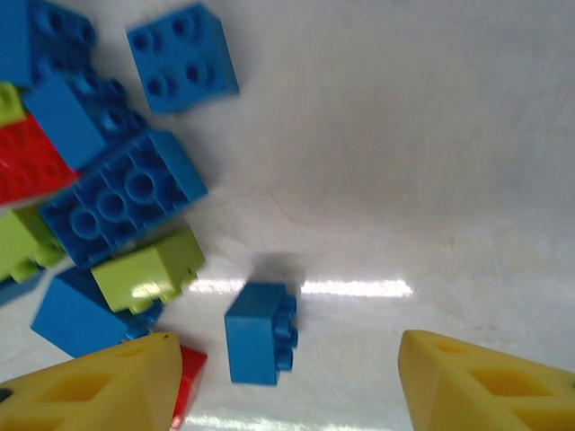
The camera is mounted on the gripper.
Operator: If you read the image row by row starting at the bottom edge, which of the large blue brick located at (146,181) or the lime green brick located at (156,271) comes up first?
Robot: The lime green brick
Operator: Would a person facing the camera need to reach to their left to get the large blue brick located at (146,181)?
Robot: No
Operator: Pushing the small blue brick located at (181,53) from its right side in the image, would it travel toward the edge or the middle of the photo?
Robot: The edge
